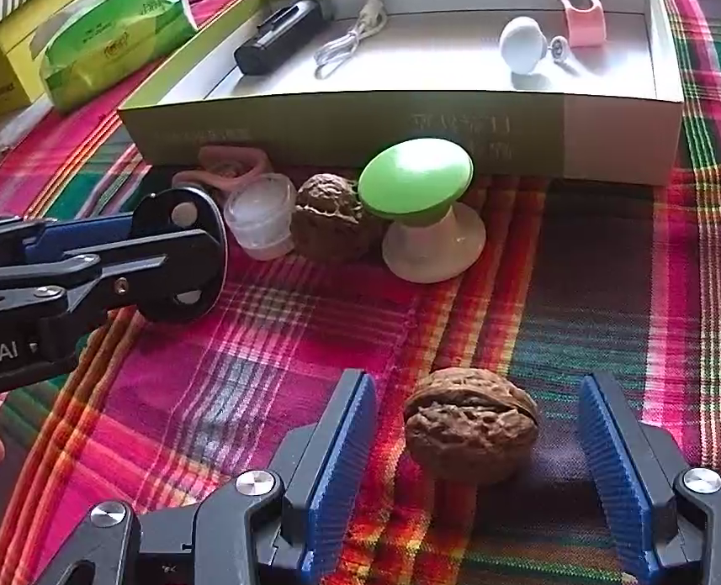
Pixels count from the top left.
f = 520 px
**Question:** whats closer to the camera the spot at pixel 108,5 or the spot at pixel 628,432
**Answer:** the spot at pixel 628,432

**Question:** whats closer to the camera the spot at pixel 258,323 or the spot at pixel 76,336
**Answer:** the spot at pixel 76,336

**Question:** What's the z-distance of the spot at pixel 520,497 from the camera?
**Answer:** roughly 0.110 metres

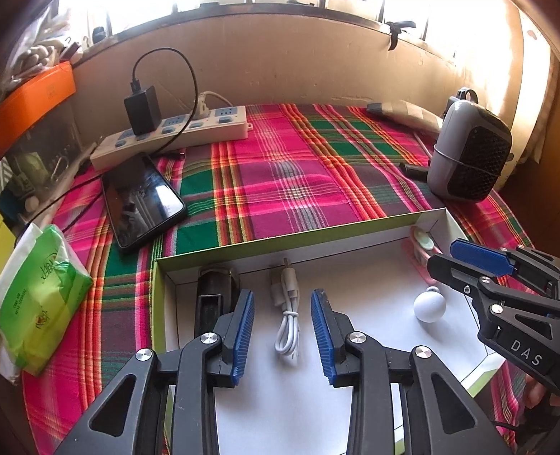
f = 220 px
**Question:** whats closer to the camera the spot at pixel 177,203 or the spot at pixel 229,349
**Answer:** the spot at pixel 229,349

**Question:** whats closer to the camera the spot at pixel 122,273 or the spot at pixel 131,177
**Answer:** the spot at pixel 122,273

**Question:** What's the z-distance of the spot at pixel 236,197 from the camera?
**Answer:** roughly 0.206 metres

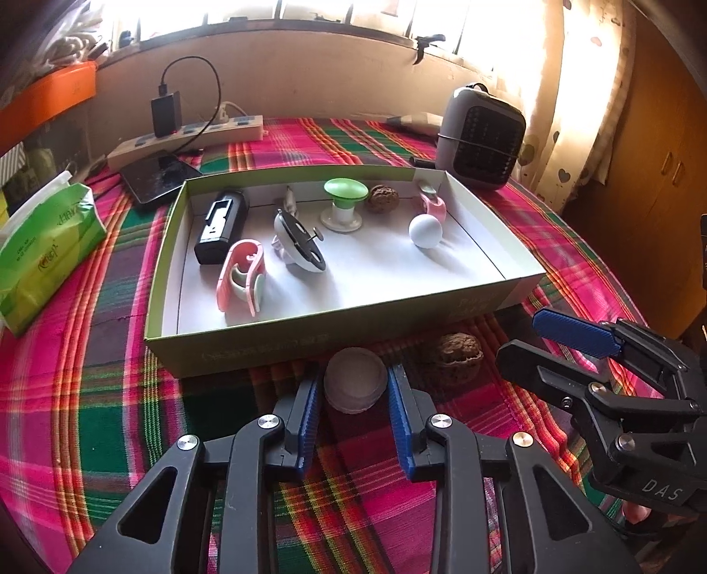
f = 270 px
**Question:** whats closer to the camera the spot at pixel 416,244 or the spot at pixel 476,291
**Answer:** the spot at pixel 476,291

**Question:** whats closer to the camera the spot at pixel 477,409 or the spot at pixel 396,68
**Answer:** the spot at pixel 477,409

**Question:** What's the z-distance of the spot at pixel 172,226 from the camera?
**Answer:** roughly 0.137 metres

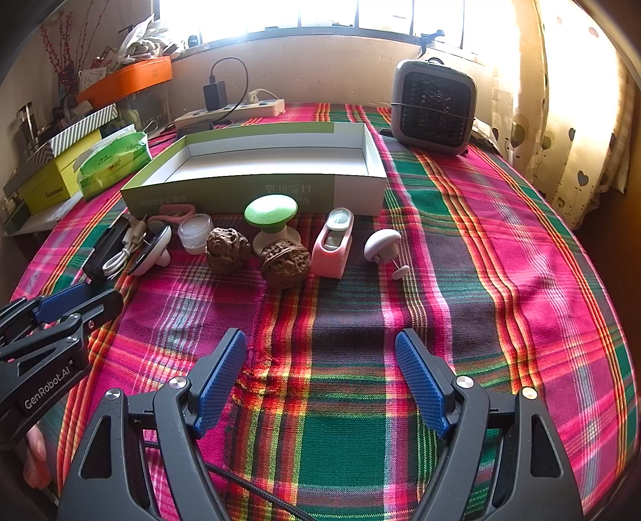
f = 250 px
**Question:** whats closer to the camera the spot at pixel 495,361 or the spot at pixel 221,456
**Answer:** the spot at pixel 221,456

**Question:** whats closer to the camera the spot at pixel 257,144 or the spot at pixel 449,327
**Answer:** the spot at pixel 449,327

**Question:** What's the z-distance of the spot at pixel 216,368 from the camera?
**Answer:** roughly 0.080 metres

